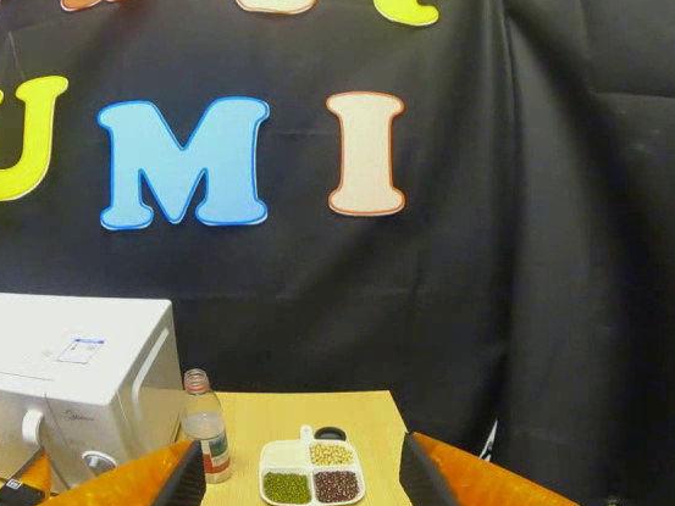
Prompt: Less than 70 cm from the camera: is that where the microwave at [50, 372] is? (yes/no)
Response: Yes.

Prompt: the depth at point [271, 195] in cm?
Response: 76.4 cm.

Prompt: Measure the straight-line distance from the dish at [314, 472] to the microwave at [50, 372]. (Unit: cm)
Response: 39.9 cm.

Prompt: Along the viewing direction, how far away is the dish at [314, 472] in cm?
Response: 49.2 cm.

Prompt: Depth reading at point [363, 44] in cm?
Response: 75.2 cm.

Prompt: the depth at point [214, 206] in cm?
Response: 74.2 cm.

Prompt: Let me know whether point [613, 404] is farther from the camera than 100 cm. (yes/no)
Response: No.

